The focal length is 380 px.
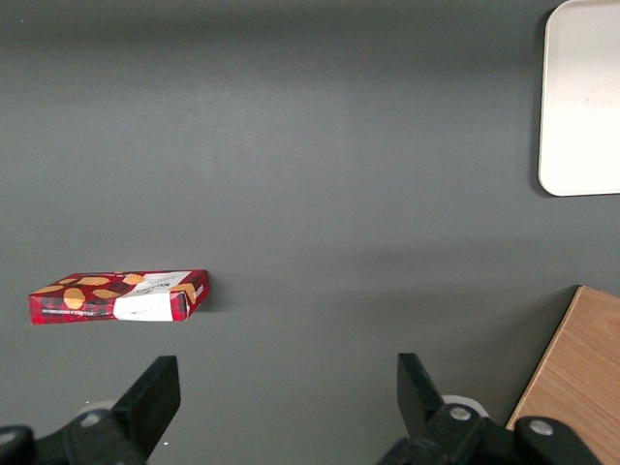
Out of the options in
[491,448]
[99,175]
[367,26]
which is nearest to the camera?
[491,448]

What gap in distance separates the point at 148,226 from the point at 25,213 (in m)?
0.189

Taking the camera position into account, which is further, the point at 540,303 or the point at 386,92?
the point at 540,303

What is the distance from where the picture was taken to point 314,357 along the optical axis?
598 mm

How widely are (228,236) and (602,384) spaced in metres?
0.544

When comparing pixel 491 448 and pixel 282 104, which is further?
pixel 282 104

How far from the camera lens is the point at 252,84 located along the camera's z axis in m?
0.534

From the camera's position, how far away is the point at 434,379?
2.028 feet

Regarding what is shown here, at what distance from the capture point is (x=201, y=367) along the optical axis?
0.604m

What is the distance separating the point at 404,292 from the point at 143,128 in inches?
18.09

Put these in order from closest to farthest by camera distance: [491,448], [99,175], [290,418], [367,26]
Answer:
[491,448] → [367,26] → [99,175] → [290,418]

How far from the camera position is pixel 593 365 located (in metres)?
0.504

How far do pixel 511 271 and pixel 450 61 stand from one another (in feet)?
1.054

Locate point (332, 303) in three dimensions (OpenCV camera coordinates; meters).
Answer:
(0.031, 0.103, 0.584)

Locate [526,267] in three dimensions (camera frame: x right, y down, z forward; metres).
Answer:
(0.325, 0.046, 0.569)

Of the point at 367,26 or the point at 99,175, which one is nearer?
the point at 367,26

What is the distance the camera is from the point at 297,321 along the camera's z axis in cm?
58.9

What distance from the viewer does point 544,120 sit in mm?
534

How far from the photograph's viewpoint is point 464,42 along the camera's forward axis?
20.47 inches

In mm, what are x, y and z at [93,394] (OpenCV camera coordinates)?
(-366, 263, 624)

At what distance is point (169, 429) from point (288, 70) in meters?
0.609

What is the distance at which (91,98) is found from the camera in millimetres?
540

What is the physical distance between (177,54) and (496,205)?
0.511 metres
